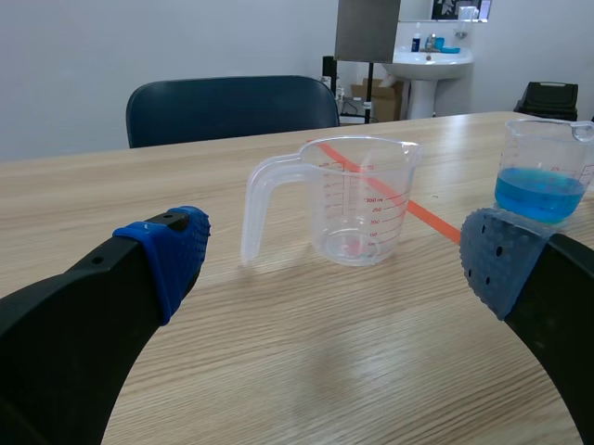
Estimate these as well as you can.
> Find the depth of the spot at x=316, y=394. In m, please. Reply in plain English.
The z-distance from the camera to the spot at x=316, y=394 is 0.195 m.
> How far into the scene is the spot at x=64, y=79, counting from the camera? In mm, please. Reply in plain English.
In this image, the depth of the spot at x=64, y=79 is roughly 1565 mm.
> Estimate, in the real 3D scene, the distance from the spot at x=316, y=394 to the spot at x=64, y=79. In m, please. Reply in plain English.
A straight line from the spot at x=316, y=394 to the spot at x=64, y=79 would be 1.868 m long.
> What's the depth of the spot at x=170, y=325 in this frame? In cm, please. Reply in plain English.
The camera is separated from the spot at x=170, y=325 by 23.9 cm.
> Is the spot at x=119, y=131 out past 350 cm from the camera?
No
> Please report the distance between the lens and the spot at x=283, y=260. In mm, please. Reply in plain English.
Measured from the camera, the spot at x=283, y=260 is 307 mm away.
